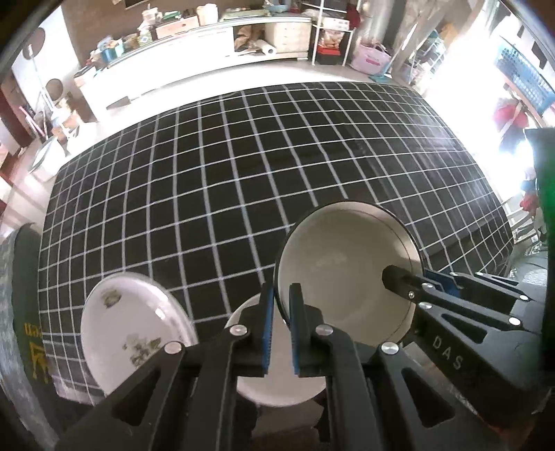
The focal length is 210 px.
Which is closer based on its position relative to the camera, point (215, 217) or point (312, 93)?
point (215, 217)

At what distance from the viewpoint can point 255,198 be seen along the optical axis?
0.310 metres

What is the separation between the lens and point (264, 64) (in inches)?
50.38

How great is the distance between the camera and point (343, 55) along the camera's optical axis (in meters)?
1.268

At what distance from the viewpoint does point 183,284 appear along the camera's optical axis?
257mm

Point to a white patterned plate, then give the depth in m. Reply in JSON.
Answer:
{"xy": [136, 326], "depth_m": 0.210}

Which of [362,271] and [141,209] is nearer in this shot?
[362,271]

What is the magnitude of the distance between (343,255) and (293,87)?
474mm

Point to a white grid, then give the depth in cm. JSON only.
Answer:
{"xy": [243, 173], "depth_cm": 32.7}

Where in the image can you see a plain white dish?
[277, 384]

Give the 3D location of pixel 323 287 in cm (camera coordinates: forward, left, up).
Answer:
(13.7, -2.9, -3.7)

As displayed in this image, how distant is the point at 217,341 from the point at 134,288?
0.715ft

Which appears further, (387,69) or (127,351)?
(387,69)

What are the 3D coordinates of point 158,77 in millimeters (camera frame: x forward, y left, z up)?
(1034, 880, 1117)

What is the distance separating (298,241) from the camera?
135 millimetres

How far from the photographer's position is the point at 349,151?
35.8 cm

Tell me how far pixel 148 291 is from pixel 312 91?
1.728 ft

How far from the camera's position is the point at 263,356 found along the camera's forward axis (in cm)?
6.7

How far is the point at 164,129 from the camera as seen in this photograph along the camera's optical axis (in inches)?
14.43

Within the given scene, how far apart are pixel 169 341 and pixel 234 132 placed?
1.182 feet
